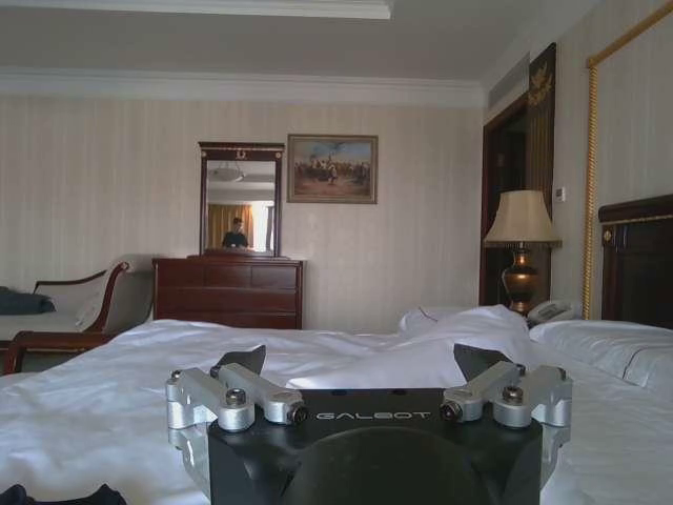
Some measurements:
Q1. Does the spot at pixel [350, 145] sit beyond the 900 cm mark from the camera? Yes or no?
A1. no

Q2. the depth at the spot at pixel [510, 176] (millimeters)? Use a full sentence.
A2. The range from the camera to the spot at pixel [510, 176] is 3548 mm.

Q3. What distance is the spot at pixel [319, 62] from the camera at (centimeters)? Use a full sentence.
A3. The range from the camera to the spot at pixel [319, 62] is 338.8 cm.

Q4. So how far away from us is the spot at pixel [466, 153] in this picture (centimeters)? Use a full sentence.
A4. Seen from the camera, the spot at pixel [466, 153] lies at a depth of 372.8 cm.

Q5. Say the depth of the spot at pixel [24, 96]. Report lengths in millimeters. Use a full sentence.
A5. The spot at pixel [24, 96] is at a depth of 3627 mm.

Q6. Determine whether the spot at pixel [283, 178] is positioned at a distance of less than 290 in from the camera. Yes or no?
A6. yes

